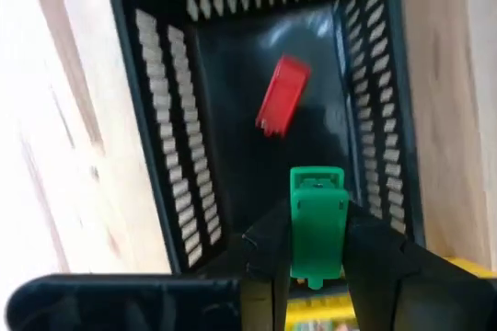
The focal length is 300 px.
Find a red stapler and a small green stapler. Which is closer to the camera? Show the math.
Red stapler: at (282, 95), depth ≈ 15.2 cm
Small green stapler: at (317, 216), depth ≈ 8.8 cm
Depths: 8.8 < 15.2
Closer to the camera: small green stapler
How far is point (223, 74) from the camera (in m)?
0.169
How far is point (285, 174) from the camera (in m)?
0.178
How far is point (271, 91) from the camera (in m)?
0.151
